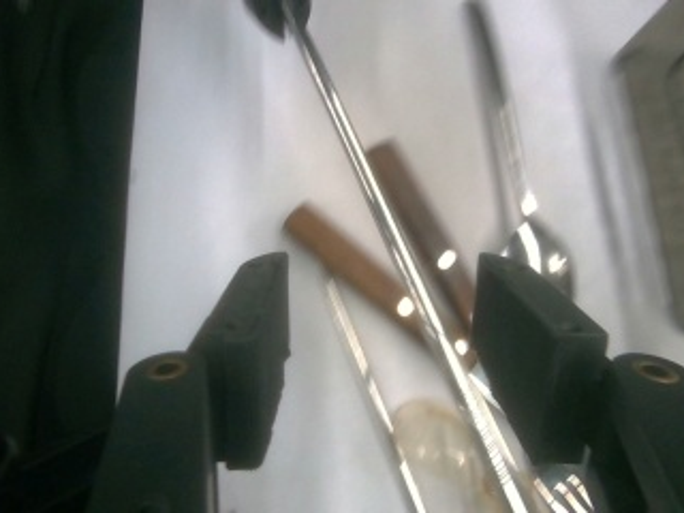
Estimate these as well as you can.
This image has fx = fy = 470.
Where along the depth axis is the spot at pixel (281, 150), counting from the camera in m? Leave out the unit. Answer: 0.217
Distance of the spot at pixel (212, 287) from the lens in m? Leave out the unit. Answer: 0.198
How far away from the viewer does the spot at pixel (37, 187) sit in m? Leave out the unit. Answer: 0.261
